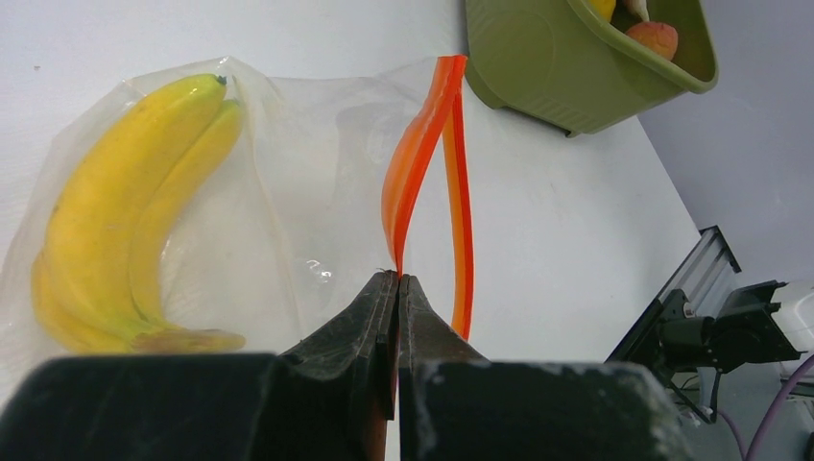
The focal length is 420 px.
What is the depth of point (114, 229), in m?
0.24
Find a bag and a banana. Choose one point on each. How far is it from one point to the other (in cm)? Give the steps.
Bag: at (270, 249), depth ~ 33.2 cm
Banana: at (210, 149), depth ~ 29.3 cm
Difference across the image ~ 7.8 cm
Depth difference = 33.2 - 29.3 = 3.9 cm
Total distance = sqrt(difference across the image**2 + depth difference**2) = sqrt(7.8**2 + 3.9**2) = 8.7 cm
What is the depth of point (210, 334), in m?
0.29
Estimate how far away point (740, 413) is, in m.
0.62
